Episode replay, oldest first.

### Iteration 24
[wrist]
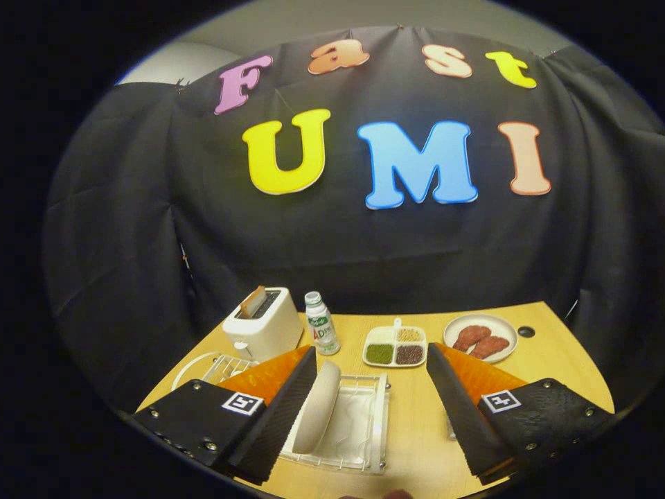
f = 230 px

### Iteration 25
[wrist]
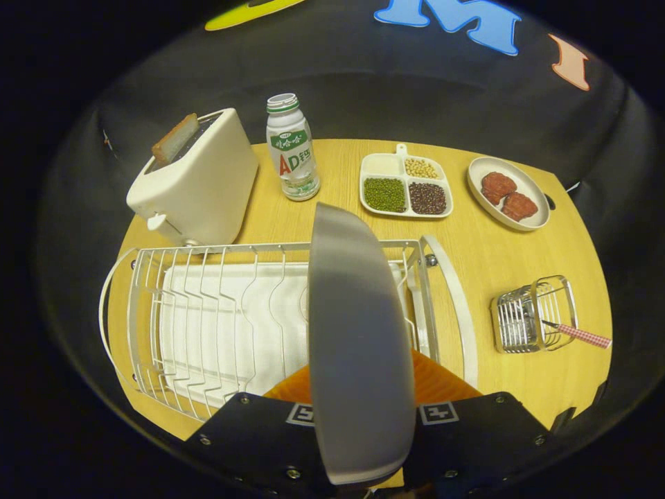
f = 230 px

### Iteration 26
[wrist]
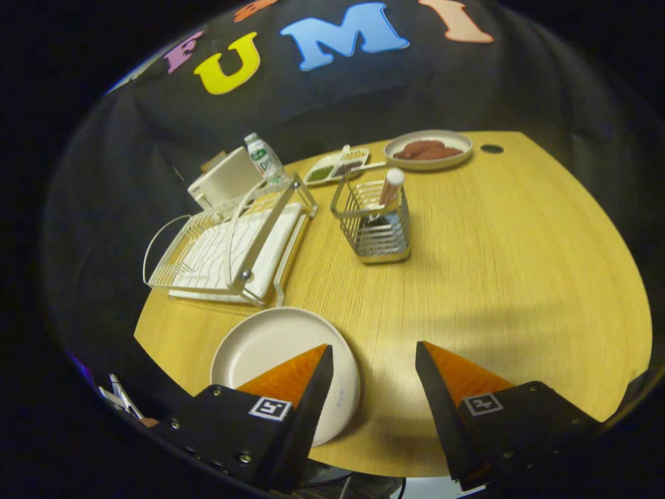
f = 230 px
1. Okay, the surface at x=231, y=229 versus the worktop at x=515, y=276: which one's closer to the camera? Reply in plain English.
Pretty sure it's the worktop at x=515, y=276.
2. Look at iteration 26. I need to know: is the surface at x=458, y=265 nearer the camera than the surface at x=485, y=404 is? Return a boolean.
false
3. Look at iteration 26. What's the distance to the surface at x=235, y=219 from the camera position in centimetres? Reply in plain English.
The camera is 25.4 cm from the surface at x=235, y=219.
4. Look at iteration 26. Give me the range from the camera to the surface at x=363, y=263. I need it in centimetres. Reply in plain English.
The camera is 29.8 cm from the surface at x=363, y=263.
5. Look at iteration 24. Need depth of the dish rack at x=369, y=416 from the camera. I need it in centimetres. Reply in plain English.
Approximately 30.0 cm.
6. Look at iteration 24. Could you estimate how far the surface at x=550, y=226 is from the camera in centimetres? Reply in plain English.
Around 49.3 cm.
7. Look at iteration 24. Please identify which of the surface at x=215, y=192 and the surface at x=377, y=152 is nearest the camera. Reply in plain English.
The surface at x=377, y=152 is in front.
